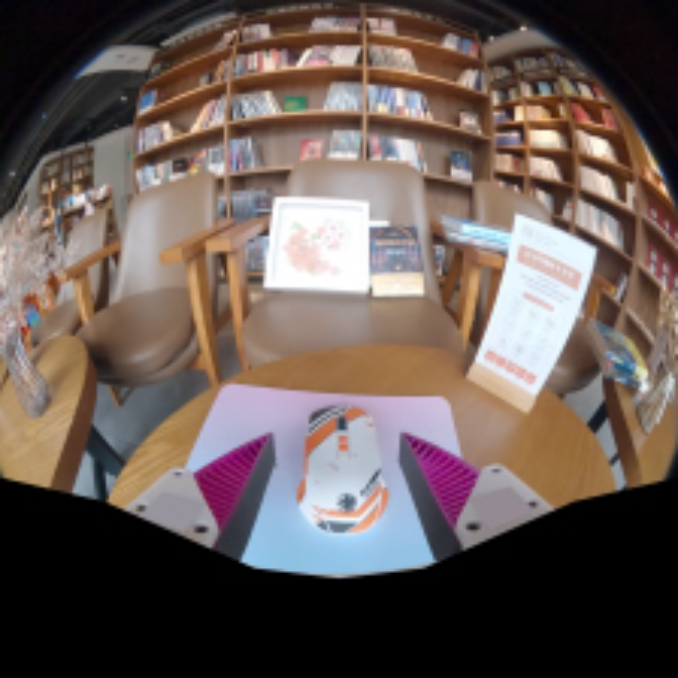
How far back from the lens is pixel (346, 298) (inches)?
27.7
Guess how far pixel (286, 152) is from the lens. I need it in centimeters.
149.7
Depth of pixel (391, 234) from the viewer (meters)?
0.717
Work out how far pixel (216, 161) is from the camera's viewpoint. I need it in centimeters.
132.1
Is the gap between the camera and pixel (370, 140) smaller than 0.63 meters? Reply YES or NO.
NO
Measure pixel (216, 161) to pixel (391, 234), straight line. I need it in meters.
1.434
